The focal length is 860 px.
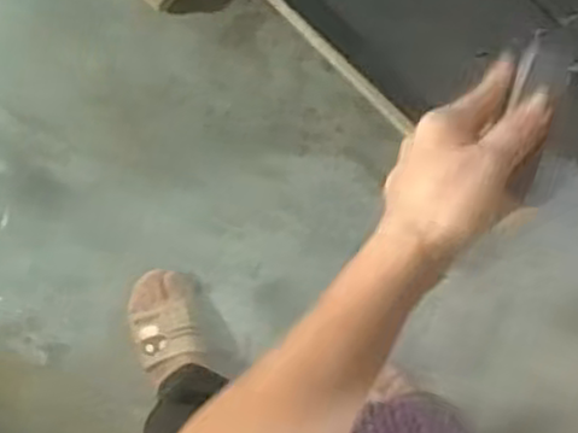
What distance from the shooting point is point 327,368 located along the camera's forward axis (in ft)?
1.471

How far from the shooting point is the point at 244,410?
42.8 centimetres

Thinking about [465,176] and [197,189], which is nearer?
[465,176]

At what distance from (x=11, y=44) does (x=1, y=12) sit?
57 millimetres

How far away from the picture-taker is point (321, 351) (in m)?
0.450

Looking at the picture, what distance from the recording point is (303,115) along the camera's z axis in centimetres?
140.8

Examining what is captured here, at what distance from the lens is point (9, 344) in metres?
1.424

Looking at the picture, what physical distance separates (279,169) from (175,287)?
0.839 feet

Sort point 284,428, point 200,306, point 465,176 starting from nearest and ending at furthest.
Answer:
point 284,428 < point 465,176 < point 200,306

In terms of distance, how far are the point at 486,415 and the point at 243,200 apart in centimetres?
52.3

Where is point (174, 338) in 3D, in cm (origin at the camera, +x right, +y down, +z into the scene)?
(-18.3, 19.5, 136.5)

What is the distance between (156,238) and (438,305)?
1.546 ft

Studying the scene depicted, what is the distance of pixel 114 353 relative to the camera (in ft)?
4.773

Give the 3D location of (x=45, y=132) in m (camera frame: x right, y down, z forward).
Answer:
(-0.405, -0.142, 1.397)

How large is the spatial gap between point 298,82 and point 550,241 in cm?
46.8

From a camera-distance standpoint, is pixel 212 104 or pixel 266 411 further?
pixel 212 104

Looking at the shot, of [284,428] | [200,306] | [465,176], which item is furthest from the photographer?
[200,306]

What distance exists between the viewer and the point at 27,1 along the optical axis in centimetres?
139.5

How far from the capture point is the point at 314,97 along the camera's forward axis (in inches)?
55.38

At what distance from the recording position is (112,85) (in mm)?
1366

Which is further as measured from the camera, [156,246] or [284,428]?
[156,246]

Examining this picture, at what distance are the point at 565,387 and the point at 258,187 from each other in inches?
22.67

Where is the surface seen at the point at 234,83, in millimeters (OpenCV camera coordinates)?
(-90, -214, 1402)
